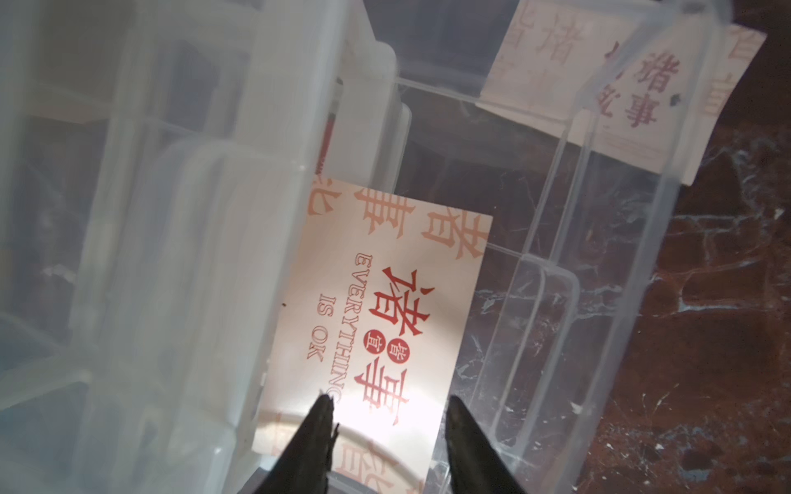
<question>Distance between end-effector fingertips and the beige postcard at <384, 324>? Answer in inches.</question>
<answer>Roughly 1.9 in.</answer>
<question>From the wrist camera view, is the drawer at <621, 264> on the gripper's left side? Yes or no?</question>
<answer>No.</answer>
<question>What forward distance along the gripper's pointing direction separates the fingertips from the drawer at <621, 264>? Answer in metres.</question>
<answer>Roughly 0.104 m.</answer>
